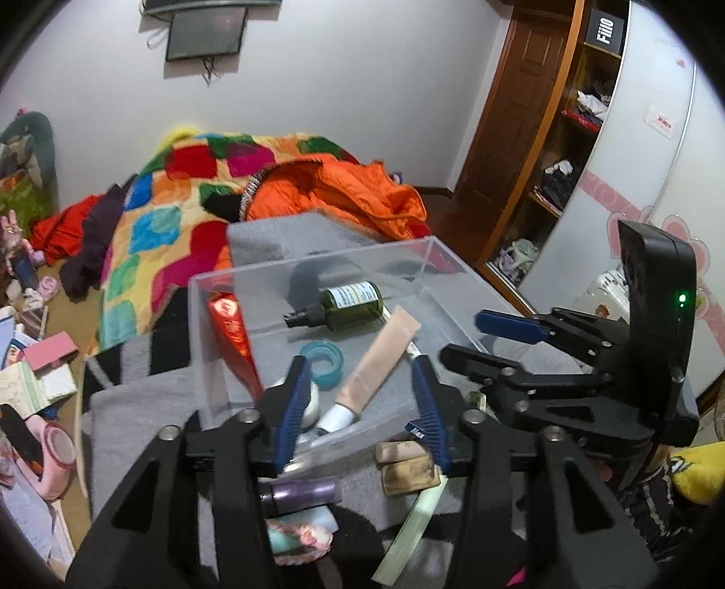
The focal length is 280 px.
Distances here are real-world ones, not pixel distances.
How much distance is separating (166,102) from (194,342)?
5.241 feet

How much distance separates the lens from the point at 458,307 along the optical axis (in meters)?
0.292

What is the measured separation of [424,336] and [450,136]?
2340 mm

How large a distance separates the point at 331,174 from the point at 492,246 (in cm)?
126.5

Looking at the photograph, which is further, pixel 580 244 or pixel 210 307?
pixel 580 244

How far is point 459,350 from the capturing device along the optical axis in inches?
6.34

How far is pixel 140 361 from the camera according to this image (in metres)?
0.203

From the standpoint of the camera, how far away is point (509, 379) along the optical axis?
0.125 metres

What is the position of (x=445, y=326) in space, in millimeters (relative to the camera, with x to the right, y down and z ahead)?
(96, 39, 310)

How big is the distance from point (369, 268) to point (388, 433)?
0.540 feet

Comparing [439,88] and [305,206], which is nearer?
[305,206]

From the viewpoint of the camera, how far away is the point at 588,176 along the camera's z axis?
0.877 metres

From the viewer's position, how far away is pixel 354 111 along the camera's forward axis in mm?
1547

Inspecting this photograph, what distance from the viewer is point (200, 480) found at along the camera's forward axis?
14.2cm

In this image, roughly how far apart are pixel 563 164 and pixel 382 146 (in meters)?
1.269

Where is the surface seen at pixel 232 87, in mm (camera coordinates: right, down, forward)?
(-709, -1114, 1085)

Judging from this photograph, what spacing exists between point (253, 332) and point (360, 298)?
0.111 meters

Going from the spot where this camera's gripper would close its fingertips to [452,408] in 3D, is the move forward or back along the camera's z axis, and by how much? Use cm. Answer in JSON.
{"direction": "back", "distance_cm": 4.4}

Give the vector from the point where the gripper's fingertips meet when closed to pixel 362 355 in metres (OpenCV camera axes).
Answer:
(0.000, 0.026, 0.133)

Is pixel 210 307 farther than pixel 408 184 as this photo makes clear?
No

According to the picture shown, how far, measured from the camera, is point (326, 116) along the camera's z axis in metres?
1.498

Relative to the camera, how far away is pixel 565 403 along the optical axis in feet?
0.321

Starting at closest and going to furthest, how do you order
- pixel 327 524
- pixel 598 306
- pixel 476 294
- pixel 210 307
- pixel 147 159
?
1. pixel 327 524
2. pixel 210 307
3. pixel 476 294
4. pixel 598 306
5. pixel 147 159

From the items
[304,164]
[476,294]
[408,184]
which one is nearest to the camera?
[476,294]

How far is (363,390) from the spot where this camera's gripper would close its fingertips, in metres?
0.097

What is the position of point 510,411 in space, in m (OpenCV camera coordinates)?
(0.069, 0.055, 0.108)

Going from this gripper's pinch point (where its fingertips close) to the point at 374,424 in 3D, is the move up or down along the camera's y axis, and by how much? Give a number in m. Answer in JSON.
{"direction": "down", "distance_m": 0.037}
